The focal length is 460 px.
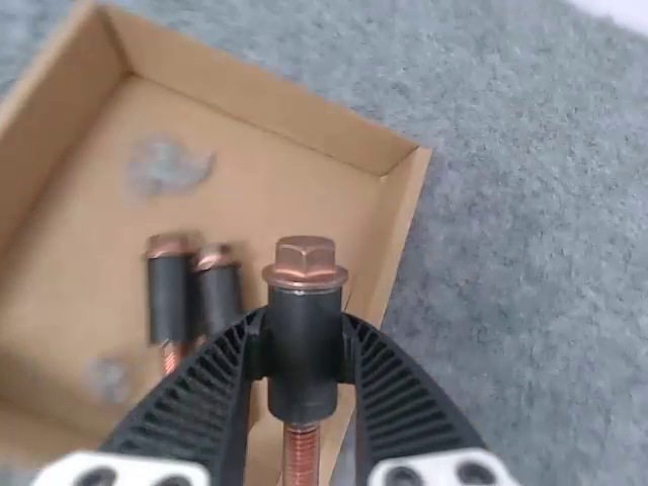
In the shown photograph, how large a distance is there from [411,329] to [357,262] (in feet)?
0.135

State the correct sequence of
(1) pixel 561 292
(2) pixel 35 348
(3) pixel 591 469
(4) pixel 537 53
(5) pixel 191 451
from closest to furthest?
(5) pixel 191 451, (2) pixel 35 348, (3) pixel 591 469, (1) pixel 561 292, (4) pixel 537 53

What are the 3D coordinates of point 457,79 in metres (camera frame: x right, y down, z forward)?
(0.073, -0.097, 0.271)

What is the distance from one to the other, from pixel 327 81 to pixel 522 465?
0.708ft

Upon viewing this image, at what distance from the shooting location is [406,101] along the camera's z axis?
25.9cm

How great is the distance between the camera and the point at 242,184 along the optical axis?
22.3cm

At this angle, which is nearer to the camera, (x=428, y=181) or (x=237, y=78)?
(x=237, y=78)

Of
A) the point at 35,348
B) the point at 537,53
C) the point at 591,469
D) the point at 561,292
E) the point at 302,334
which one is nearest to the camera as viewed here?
the point at 302,334

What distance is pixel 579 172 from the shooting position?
26.6 centimetres

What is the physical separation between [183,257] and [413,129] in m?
0.142

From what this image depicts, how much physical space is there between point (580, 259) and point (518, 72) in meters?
0.120

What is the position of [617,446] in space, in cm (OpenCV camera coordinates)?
(13.7, 9.8, 22.1)

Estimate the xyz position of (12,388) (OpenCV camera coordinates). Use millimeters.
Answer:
(-127, 57, 180)

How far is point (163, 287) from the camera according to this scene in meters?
0.189

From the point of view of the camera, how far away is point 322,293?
0.106 meters

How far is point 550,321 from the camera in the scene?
23.4cm

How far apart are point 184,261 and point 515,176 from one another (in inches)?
7.20

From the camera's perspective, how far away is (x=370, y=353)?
10.5 centimetres

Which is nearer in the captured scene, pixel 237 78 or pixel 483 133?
pixel 237 78

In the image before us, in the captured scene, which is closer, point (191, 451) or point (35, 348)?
point (191, 451)

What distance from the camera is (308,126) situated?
8.52 inches

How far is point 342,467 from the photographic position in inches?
7.67

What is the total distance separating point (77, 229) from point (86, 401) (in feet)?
0.242
